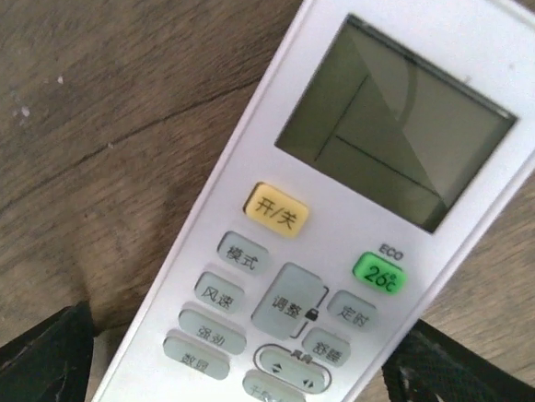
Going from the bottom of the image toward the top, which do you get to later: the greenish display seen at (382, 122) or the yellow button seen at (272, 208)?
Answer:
the greenish display
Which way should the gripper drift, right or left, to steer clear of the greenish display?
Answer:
left
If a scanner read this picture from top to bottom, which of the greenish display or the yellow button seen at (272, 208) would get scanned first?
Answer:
the greenish display
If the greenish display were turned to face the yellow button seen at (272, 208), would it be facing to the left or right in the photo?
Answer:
left
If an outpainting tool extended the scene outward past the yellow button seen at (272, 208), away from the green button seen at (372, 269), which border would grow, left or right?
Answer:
left
